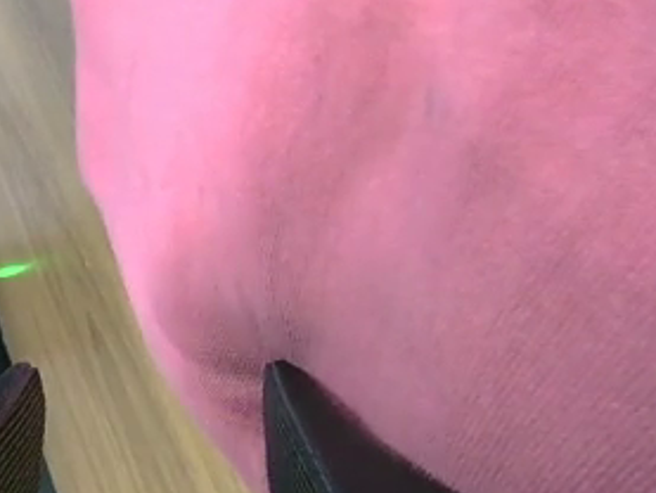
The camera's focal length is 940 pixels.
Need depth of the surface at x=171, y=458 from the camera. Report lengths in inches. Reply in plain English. Relative to the camera, the surface at x=171, y=458 sits at a depth of 9.2 inches.
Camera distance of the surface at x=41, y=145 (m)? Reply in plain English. Relative to the camera, the surface at x=41, y=145 sits at a depth of 0.295 meters.
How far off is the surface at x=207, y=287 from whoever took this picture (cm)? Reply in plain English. The surface at x=207, y=287 is at a depth of 14.8 centimeters.
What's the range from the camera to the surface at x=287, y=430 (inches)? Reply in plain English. From the lens, the surface at x=287, y=430 is about 4.5 inches away.
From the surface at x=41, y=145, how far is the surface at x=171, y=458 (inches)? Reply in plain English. The direct distance between the surface at x=41, y=145 and the surface at x=171, y=458 works out to 4.7 inches.
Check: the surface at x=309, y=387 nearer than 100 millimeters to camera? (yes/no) No
